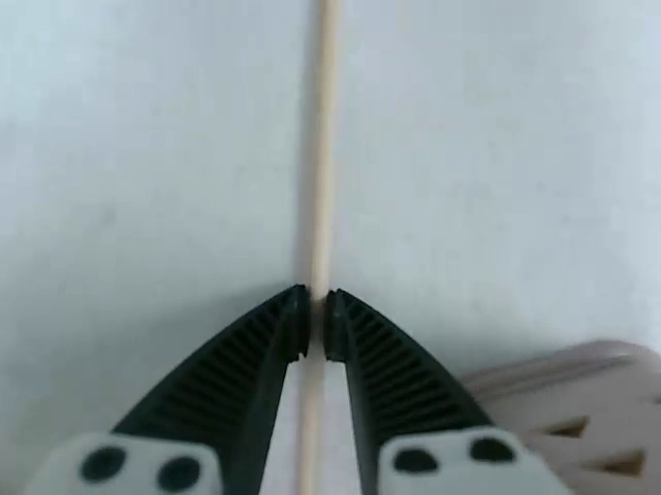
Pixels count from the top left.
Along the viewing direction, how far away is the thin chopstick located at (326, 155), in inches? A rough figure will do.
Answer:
5 in.
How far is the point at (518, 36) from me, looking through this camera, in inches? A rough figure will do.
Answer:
5 in.
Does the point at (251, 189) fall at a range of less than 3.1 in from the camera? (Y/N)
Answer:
N.
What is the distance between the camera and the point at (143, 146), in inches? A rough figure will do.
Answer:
5 in.
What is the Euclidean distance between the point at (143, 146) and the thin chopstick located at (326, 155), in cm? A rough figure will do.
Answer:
5 cm.
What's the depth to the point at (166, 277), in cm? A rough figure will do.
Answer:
12 cm.
